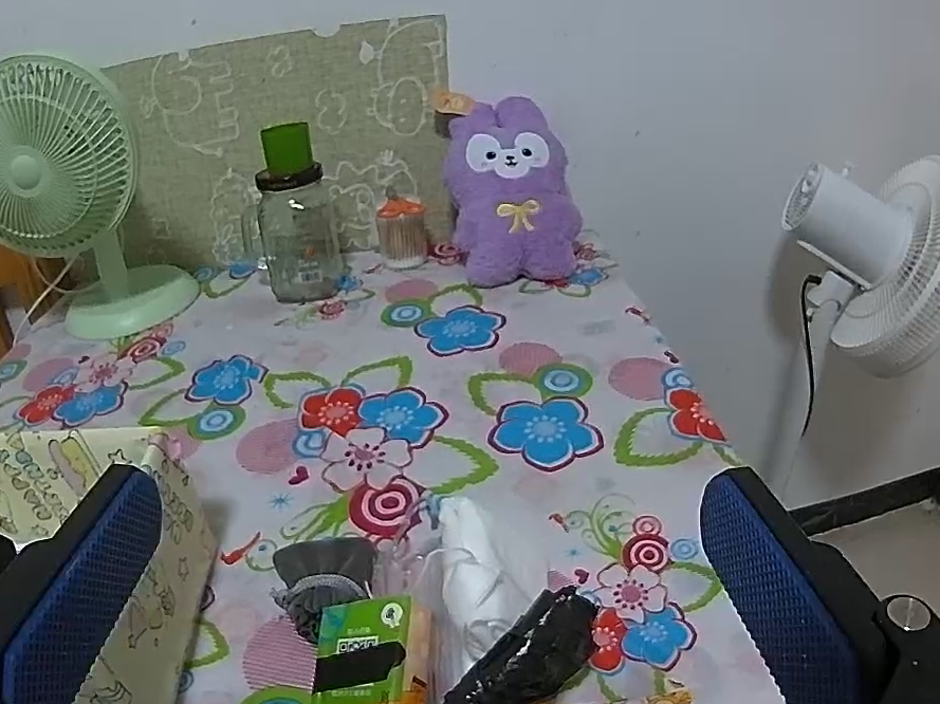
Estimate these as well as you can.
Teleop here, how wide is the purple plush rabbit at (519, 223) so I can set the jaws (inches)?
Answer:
About 5.0 inches.
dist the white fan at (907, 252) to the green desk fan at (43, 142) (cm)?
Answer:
About 94.4 centimetres.
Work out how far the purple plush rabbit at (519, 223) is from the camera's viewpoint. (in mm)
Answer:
About 673 millimetres.
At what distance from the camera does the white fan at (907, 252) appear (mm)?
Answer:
About 618 millimetres.
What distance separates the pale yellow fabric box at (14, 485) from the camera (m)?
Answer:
About 0.337 metres.
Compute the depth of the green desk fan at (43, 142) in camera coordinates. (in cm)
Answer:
About 53.6 centimetres.
